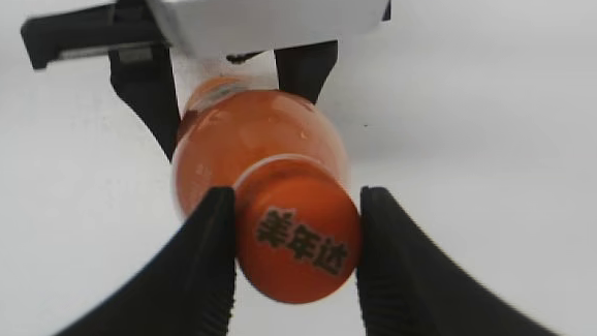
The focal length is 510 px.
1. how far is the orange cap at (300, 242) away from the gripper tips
1.3 centimeters
